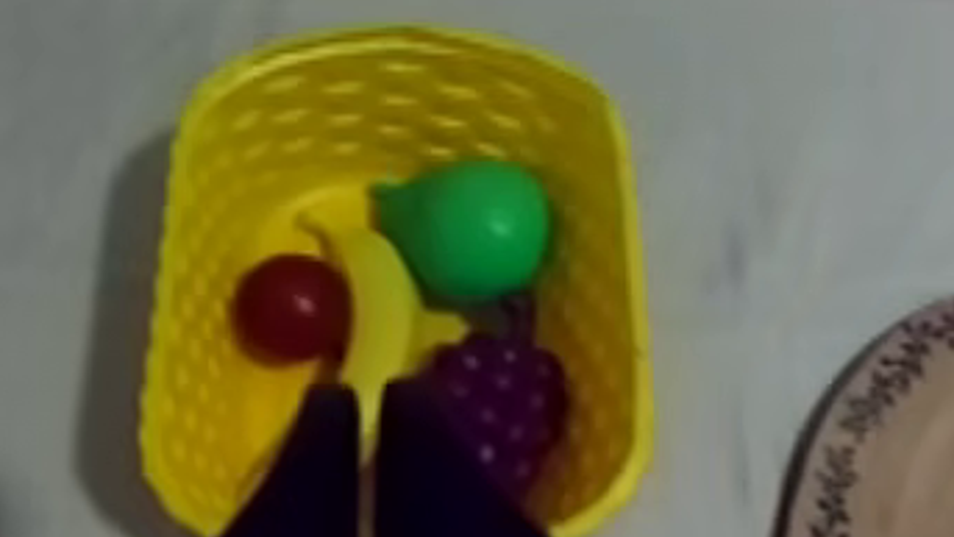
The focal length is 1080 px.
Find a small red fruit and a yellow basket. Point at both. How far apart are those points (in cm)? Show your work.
Small red fruit: at (293, 287), depth ≈ 46.9 cm
Yellow basket: at (351, 107), depth ≈ 49.9 cm
Difference across the image ≈ 8.3 cm
Depth difference = 49.9 - 46.9 = 3.0 cm
Straight-line distance = √(difference across the image² + depth difference²) = √(8.3² + 3.0²) = 8.8 cm
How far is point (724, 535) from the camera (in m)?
0.449
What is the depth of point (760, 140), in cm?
56.3
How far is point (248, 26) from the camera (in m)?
0.604
